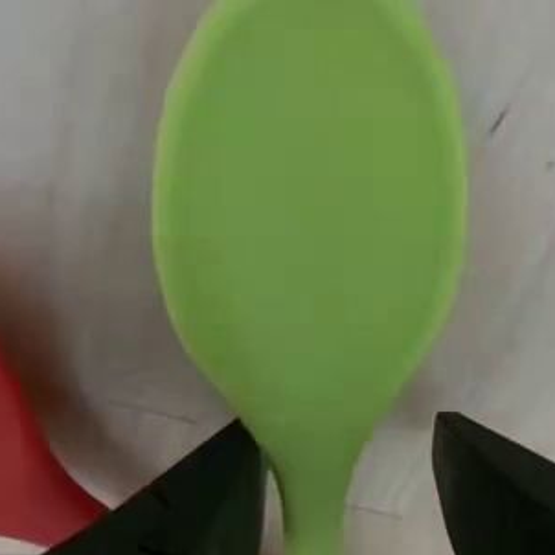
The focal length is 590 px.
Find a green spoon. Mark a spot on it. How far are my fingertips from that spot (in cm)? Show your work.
Where the fingertips would meet: at (346, 437), depth ≈ 10.9 cm
Green spoon: at (311, 166), depth ≈ 7.7 cm
Forward = object depth − fingertip depth = 7.7 − 10.9 = -3.2 cm
Right of the fingertips ≈ -0.8 cm
Down from the fingertips ≈ -4.1 cm
Straight-line distance = √(forward² + right² + down²) = √((-3.2)² + (-0.8)² + (-4.1)²) = 5.3 cm
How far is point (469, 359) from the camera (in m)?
0.100
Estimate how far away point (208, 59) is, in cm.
7.3
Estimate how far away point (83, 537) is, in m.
0.062
